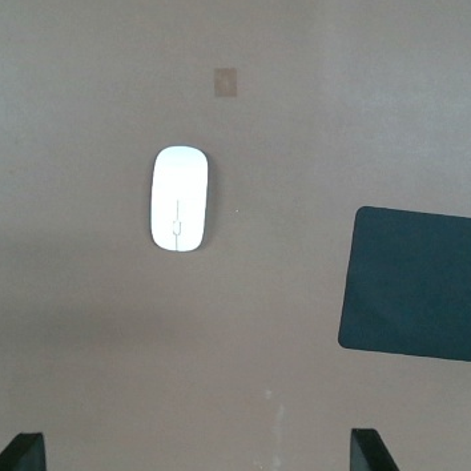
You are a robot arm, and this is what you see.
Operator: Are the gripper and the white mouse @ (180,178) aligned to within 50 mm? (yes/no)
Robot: No
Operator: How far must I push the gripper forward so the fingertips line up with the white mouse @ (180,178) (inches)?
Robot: 16
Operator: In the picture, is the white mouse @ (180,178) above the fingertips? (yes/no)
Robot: Yes
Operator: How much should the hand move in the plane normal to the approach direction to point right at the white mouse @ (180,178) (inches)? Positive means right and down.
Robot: -2, -4
